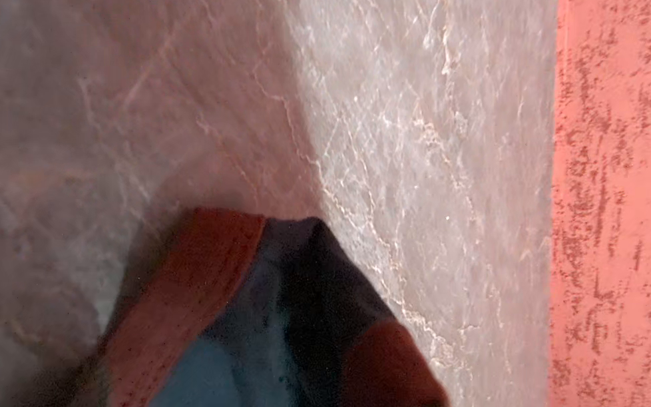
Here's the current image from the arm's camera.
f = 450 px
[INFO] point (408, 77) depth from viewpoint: 190 millimeters
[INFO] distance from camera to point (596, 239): 525 millimeters
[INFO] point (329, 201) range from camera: 160 millimeters
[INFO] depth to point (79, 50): 75 millimeters
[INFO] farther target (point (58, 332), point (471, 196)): point (471, 196)
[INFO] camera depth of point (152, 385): 101 millimeters
